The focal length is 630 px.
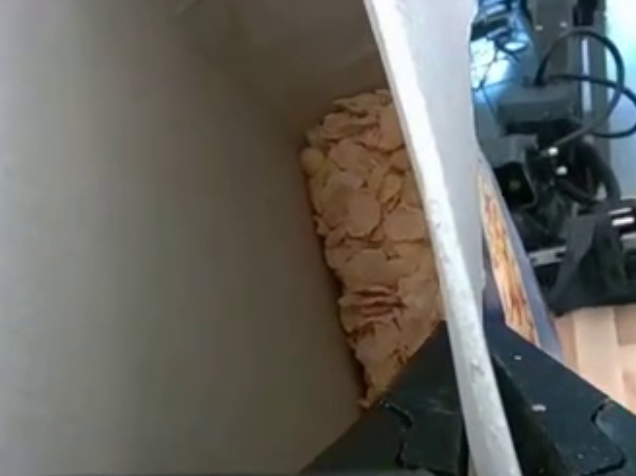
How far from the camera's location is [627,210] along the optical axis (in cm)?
41.5

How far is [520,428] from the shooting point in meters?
0.073

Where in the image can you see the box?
(438,296)

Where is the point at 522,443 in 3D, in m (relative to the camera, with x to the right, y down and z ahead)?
(0.024, 0.025, 0.072)

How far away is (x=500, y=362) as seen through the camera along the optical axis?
8.4 cm

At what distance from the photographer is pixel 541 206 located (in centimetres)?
44.6

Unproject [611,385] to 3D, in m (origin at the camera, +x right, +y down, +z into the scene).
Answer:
(0.305, 0.154, 0.616)

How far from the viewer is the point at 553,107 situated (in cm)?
47.8

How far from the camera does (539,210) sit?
17.56 inches

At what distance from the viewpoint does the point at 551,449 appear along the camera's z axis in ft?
0.204

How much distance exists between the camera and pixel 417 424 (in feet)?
0.222
